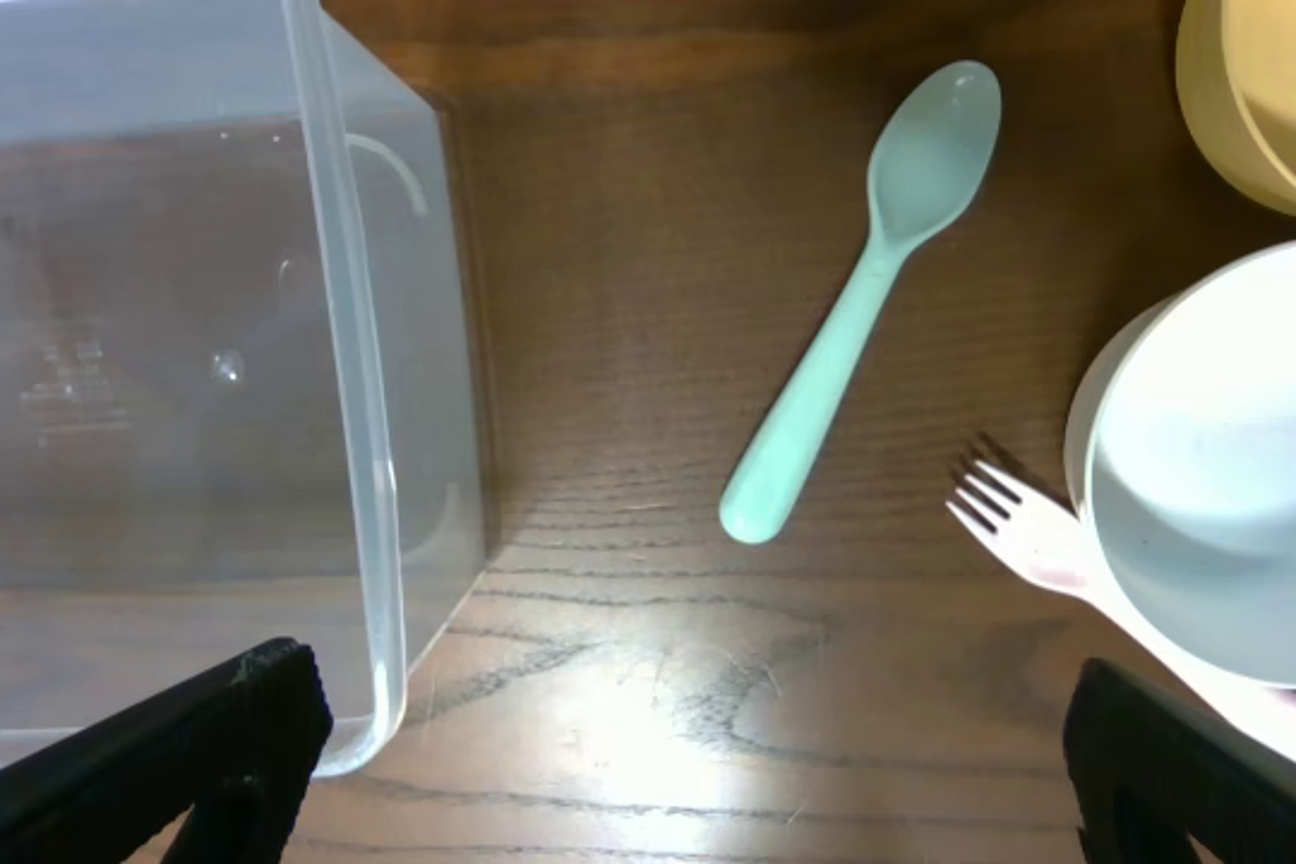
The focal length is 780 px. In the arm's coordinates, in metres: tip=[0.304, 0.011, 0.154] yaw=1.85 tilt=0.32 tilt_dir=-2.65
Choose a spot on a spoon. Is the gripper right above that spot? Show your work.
Spoon: pixel (934, 147)
Where the gripper would land: (721, 475)
Gap right in the image: about 0.063 m
Gap up in the image: about 0.103 m
Image right, in the arm's axes = (cos(yaw), sin(yaw)) = (cos(1.85), sin(1.85)) = (-0.276, 0.961)
Image up, in the arm's axes = (-sin(yaw), cos(yaw)) = (-0.961, -0.276)
Move = gap right * image right + gap up * image up = 0.063 * (-0.276, 0.961) + 0.103 * (-0.961, -0.276) = (-0.116, 0.032) m
New position = tip + move = (0.304, 0.011) + (-0.116, 0.032) = (0.188, 0.043) m
Distance to move = sqrt((-0.116)^2 + 0.032^2) = 0.120 m
Lined up (within 0.02 m)? 0.120 >= 0.02, so no
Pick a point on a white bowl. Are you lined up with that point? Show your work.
White bowl: pixel (1263, 430)
Where the gripper would land: (721, 475)
Gap right in the image: about 0.171 m
Gap up in the image: about 0.019 m
Image right, in the arm's axes = (cos(yaw), sin(yaw)) = (cos(1.85), sin(1.85)) = (-0.276, 0.961)
Image up, in the arm's axes = (-sin(yaw), cos(yaw)) = (-0.961, -0.276)
Move = gap right * image right + gap up * image up = 0.171 * (-0.276, 0.961) + 0.019 * (-0.961, -0.276) = (-0.065, 0.159) m
New position = tip + move = (0.304, 0.011) + (-0.065, 0.159) = (0.239, 0.170) m
Distance to move = sqrt((-0.065)^2 + 0.159^2) = 0.172 m
Lined up (within 0.02 m)? 0.172 >= 0.02, so no
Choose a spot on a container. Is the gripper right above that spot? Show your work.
Container: pixel (202, 495)
Where the gripper would land: (721, 475)
Gap right in the image: about -0.185 m
Gap up in the image: about -0.011 m
Image right, in the arm's axes = (cos(yaw), sin(yaw)) = (cos(1.85), sin(1.85)) = (-0.276, 0.961)
Image up, in the arm's axes = (-sin(yaw), cos(yaw)) = (-0.961, -0.276)
Move = gap right * image right + gap up * image up = -0.185 * (-0.276, 0.961) + (-0.011) * (-0.961, -0.276) = (0.062, -0.175) m
New position = tip + move = (0.304, 0.011) + (0.062, -0.175) = (0.366, -0.164) m
Distance to move = sqrt(0.062^2 + (-0.175)^2) = 0.186 m
Lined up (within 0.02 m)? 0.186 >= 0.02, so no
